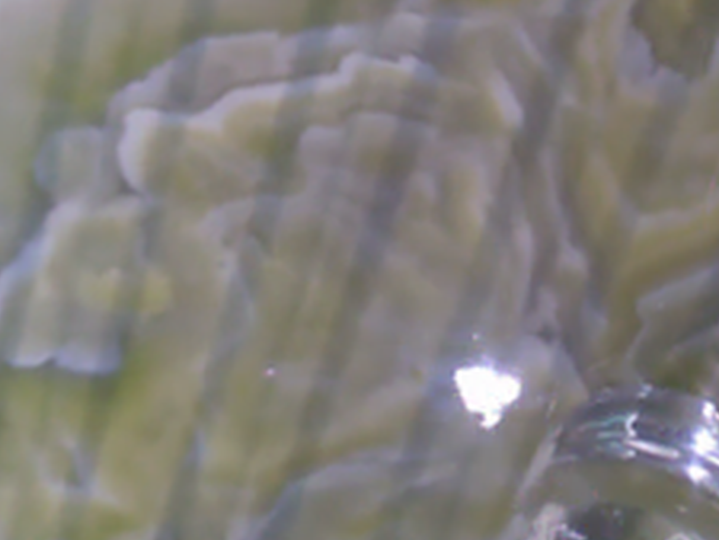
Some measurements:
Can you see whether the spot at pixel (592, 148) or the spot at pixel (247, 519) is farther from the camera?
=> The spot at pixel (247, 519).
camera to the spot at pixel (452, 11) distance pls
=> 470mm.
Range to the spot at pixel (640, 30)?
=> 452mm.
